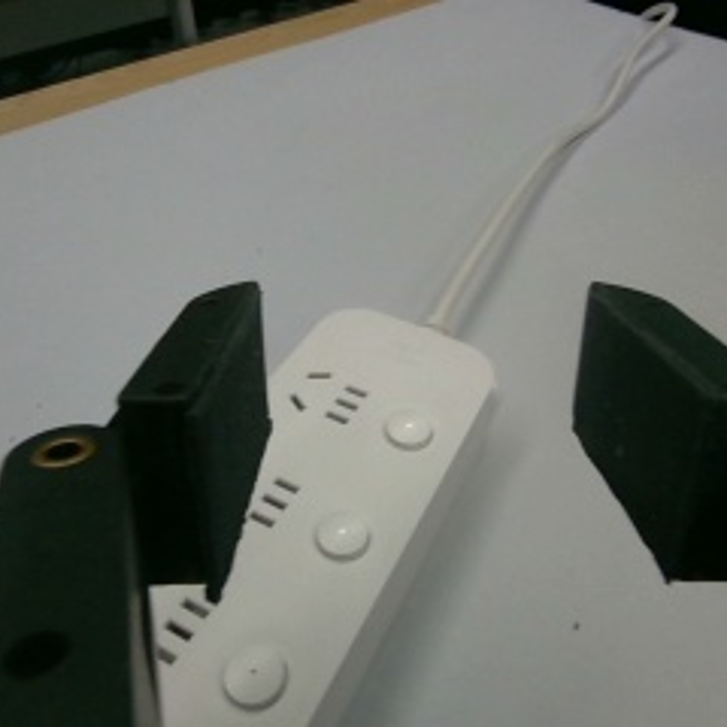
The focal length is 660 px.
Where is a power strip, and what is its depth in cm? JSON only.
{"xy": [380, 389], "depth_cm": 21.9}
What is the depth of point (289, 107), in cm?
44.2
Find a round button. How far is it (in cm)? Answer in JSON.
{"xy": [255, 673], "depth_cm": 15.2}
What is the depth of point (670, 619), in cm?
19.7
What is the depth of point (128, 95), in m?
0.454
